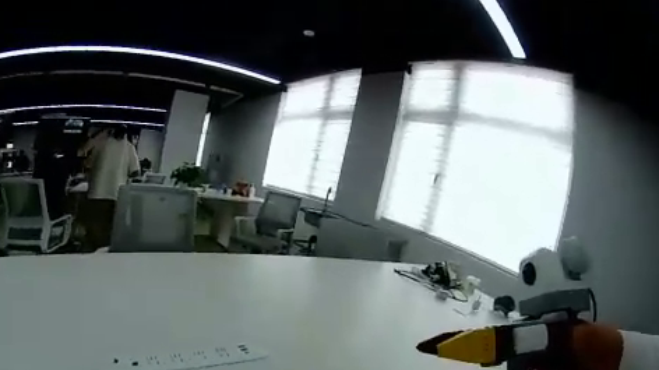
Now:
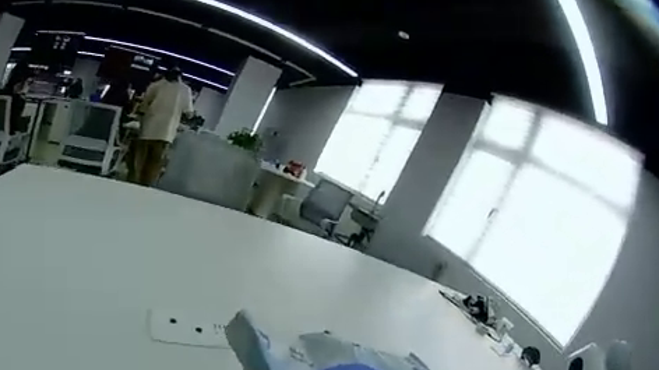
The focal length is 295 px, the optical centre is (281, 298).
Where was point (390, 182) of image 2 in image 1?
[334, 177]
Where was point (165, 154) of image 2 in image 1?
[116, 210]
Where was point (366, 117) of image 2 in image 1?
[298, 120]
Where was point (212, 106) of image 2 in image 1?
[155, 146]
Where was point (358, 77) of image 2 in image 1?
[281, 83]
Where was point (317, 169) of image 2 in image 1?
[265, 183]
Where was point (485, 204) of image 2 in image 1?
[428, 172]
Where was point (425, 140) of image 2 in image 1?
[356, 127]
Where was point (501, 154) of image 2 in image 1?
[432, 118]
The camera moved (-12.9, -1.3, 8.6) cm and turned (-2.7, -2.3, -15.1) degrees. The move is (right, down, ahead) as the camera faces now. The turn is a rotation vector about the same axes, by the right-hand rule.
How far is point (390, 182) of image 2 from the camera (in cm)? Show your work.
Match in image 1: (334, 177)
Lens distortion: too large to triangulate
Estimated depth ≈ 303.9 cm
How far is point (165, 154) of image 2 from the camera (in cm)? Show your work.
Match in image 1: (116, 210)
Lens distortion: too large to triangulate
Estimated depth ≈ 219.4 cm
